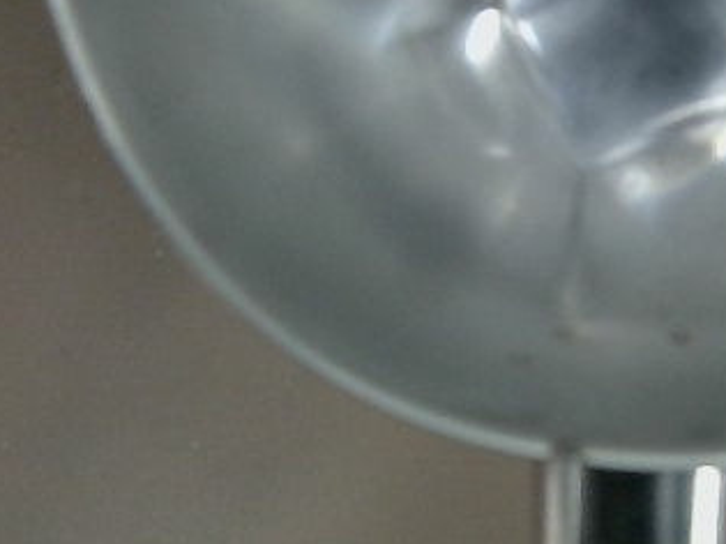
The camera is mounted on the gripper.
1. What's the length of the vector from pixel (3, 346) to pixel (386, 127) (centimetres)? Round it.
22 cm
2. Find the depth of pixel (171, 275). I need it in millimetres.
285 mm
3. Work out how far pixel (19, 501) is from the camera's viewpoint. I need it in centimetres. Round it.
32 cm
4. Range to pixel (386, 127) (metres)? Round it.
0.11 m
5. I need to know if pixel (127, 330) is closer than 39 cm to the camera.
yes
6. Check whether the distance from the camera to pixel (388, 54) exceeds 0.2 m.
no
